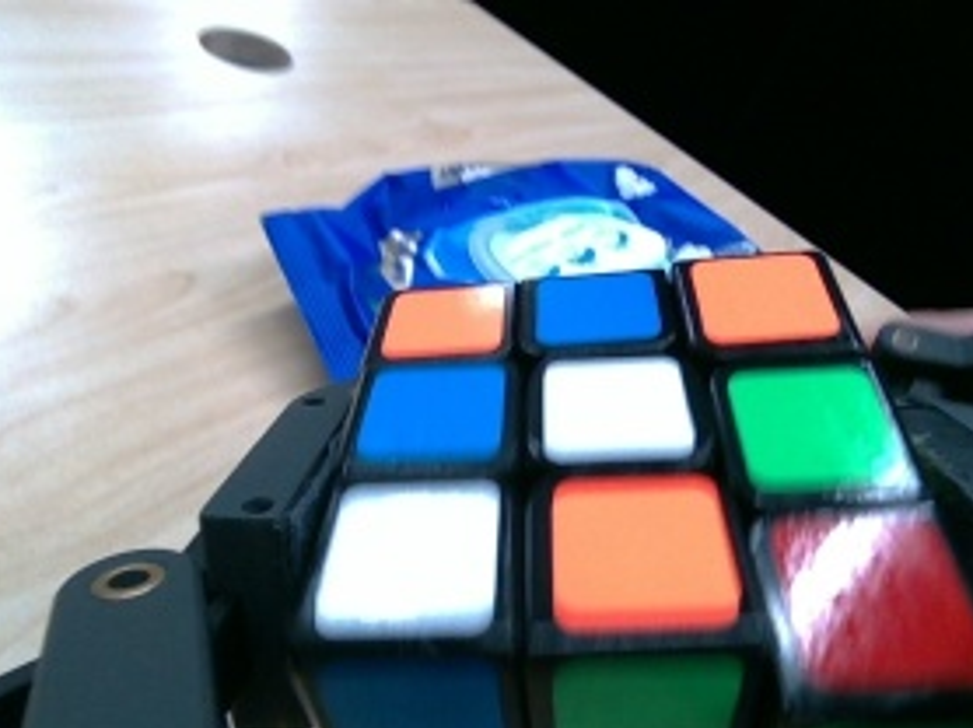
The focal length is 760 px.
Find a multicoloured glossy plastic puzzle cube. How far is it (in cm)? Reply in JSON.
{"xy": [642, 638], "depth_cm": 6.2}
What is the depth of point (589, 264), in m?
0.290
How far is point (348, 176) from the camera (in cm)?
36.1
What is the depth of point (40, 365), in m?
0.227
